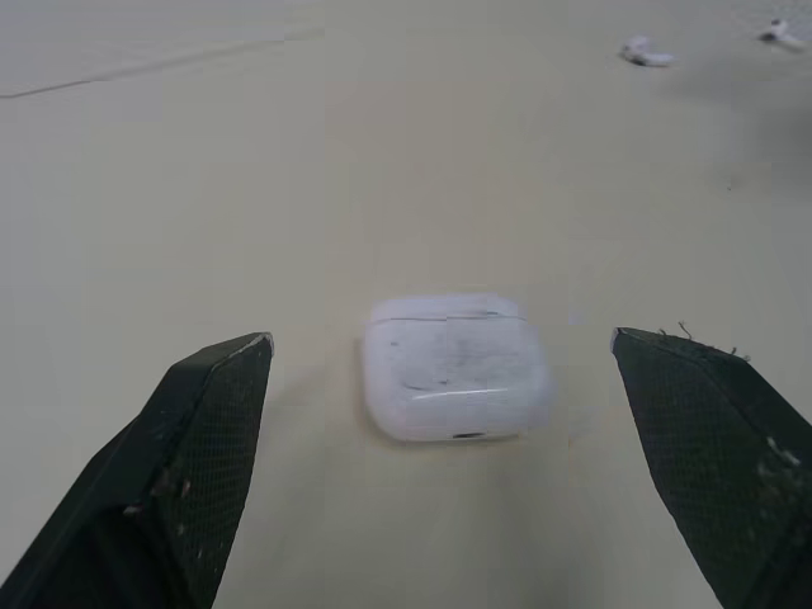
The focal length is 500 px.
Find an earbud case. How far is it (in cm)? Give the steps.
Location: (454, 367)
Endpoints: (362, 372), (546, 362)
Size in pixels = √((546 − 362)² + (372 − 362)²) = 184 px
Physical size ≈ 5.0 cm
Distance = focal length × physical size ÷ size in pixels = 500 × 5.0 ÷ 184 = 13.6 cm
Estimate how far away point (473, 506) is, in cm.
11.6
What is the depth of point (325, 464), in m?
0.118
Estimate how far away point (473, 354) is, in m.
0.136
